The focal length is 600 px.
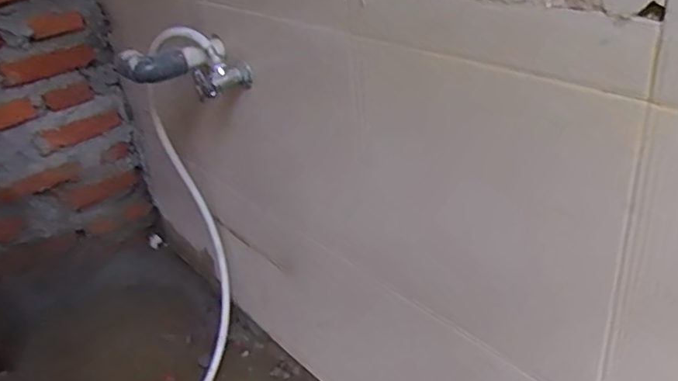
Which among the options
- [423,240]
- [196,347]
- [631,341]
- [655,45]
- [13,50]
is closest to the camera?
[655,45]

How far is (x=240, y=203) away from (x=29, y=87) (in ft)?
1.35

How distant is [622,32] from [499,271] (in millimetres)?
422

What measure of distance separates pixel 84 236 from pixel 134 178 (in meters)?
0.16

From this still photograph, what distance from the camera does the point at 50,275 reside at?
1264 millimetres

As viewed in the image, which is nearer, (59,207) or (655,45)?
(655,45)

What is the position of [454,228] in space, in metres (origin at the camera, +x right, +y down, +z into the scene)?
(0.154, 0.051, 0.804)

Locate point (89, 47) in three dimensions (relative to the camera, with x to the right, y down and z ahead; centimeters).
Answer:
(-44.9, -25.7, 108.5)

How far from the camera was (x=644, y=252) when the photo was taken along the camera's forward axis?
0.49 metres

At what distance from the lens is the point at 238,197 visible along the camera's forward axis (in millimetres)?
1036

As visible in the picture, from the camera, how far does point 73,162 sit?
1164 millimetres

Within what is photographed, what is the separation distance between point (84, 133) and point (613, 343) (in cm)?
99.3

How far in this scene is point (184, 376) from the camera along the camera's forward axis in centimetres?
114.6

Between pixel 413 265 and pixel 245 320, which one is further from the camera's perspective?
pixel 245 320

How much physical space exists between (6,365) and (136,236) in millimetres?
351

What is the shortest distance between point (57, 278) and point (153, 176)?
294 mm

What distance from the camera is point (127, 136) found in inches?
47.77

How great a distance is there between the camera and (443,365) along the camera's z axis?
87.5cm

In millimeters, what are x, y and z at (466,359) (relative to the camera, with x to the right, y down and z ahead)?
(179, 237, 846)

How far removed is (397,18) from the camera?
1.949ft

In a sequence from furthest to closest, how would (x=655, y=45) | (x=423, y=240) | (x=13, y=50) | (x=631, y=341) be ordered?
(x=13, y=50)
(x=423, y=240)
(x=631, y=341)
(x=655, y=45)

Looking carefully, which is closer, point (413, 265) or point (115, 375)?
point (413, 265)

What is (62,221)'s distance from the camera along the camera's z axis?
1207 millimetres
